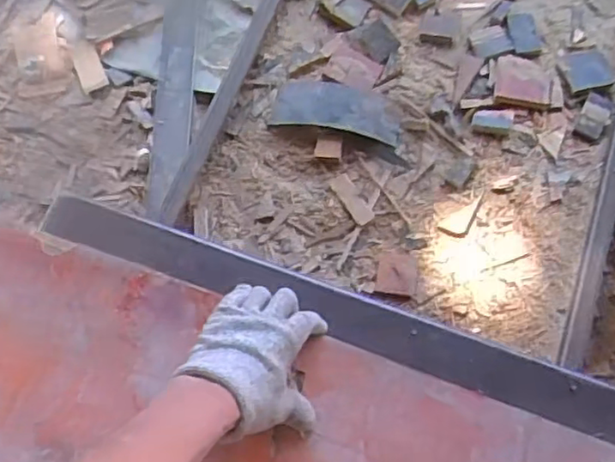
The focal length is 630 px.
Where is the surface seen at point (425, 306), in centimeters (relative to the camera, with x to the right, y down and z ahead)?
(13.4, 8.6, 71.8)

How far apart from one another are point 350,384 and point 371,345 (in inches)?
2.84

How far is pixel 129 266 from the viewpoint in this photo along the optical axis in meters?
0.64

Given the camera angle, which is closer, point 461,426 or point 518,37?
point 461,426

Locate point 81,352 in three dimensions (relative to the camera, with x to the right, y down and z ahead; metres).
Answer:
(-0.226, 0.121, 0.624)

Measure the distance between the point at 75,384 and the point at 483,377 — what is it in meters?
0.41

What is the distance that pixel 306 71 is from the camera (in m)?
0.82

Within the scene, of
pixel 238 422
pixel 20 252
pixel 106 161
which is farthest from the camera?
pixel 106 161

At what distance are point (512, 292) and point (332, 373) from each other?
0.782 ft

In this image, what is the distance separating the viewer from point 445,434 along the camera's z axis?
586 millimetres

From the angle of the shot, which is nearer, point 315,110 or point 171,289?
point 171,289

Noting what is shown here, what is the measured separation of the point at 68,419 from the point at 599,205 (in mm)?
614

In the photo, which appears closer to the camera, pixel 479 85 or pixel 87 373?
pixel 87 373

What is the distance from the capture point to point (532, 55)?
821 millimetres

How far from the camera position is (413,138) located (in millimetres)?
795

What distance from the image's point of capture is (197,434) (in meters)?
0.44

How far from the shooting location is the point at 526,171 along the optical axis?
75.8 cm

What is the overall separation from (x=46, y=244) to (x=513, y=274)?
0.51m

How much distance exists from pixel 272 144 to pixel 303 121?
1.92 inches

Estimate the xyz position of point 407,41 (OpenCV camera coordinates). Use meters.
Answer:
(0.132, -0.249, 0.840)

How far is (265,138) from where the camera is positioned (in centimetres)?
79.8

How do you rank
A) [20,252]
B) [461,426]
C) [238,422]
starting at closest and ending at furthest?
1. [238,422]
2. [461,426]
3. [20,252]

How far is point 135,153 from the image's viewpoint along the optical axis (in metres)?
1.45
